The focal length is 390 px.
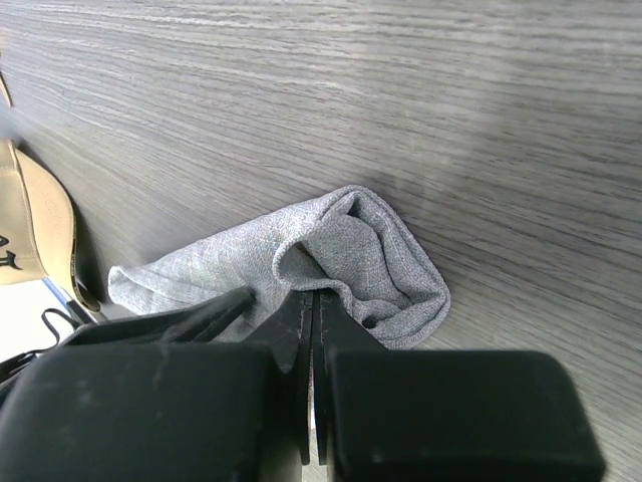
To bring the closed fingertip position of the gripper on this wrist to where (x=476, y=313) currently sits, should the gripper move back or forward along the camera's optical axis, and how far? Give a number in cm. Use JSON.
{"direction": "back", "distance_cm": 2.6}

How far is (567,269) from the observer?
0.100 meters

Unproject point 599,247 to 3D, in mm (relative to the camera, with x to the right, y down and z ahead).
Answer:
(66, 2, 93)

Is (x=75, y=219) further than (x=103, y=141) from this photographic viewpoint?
Yes

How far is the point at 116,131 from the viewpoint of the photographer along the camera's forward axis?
0.825ft

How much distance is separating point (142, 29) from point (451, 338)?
0.643ft

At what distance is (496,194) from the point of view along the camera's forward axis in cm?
10.5

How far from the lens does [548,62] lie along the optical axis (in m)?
0.086

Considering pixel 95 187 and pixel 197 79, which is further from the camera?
pixel 95 187

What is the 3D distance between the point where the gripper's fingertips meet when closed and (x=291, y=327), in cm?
5.6

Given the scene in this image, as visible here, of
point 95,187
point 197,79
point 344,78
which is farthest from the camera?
point 95,187

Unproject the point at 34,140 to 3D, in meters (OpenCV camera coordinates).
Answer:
(-0.289, -0.101, 0.390)

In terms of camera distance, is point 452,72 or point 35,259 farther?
point 35,259

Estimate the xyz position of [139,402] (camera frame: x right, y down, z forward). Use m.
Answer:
(-0.015, 0.013, 0.032)

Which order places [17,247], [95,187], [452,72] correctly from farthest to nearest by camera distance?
[17,247], [95,187], [452,72]

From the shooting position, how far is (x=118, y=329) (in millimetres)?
176

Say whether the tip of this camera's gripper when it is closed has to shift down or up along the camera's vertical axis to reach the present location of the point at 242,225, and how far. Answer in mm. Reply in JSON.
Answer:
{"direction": "up", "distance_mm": 25}

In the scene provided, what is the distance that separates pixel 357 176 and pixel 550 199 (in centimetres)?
5.9

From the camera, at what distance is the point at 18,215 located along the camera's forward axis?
1.313 ft

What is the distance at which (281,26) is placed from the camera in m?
0.132

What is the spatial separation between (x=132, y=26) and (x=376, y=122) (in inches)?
5.86

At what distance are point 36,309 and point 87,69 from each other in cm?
68.5

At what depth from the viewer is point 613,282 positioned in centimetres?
9.4

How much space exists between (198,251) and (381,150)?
118mm

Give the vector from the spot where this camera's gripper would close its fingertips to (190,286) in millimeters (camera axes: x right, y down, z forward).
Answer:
(-70, 7, 66)

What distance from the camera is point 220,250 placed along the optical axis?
7.27 inches

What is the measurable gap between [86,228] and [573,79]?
0.416 m
